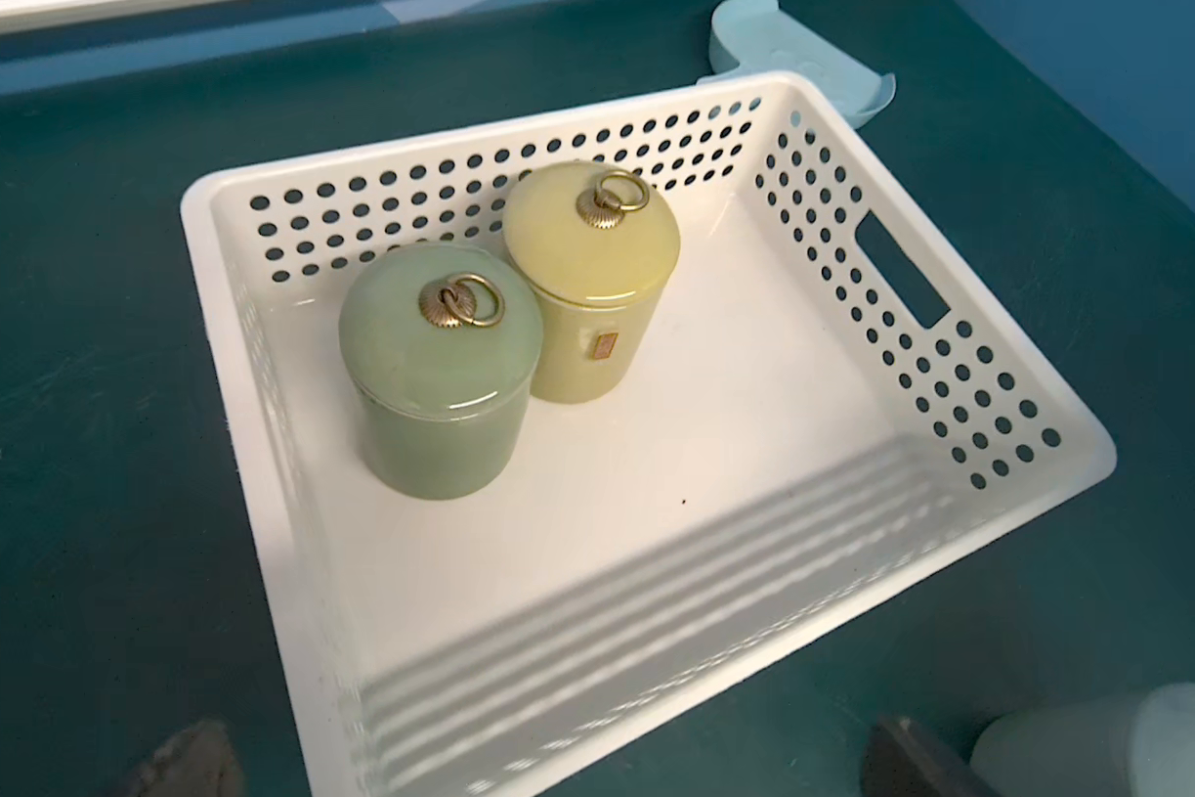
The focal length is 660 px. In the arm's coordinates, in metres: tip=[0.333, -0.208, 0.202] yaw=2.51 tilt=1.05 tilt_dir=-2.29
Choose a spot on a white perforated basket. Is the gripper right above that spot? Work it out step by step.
White perforated basket: pixel (690, 455)
Where the gripper would land: (492, 775)
Error right in the image ≈ 0.100 m
Error up in the image ≈ 0.134 m
Image right, in the arm's axes = (cos(yaw), sin(yaw)) = (cos(2.51), sin(2.51)) = (-0.807, 0.590)
Image up, in the arm's axes = (-sin(yaw), cos(yaw)) = (-0.590, -0.807)
Move = error right × image right + error up × image up = 0.100 × (-0.807, 0.590) + 0.134 × (-0.590, -0.807) = (-0.160, -0.049) m
Goal = tip + move = (0.333, -0.208) + (-0.160, -0.049) = (0.173, -0.257) m
Distance to move = √((-0.160)² + (-0.049)²) = 0.167 m
Lined up (within 0.02 m)? 0.167 ≥ 0.02, so no
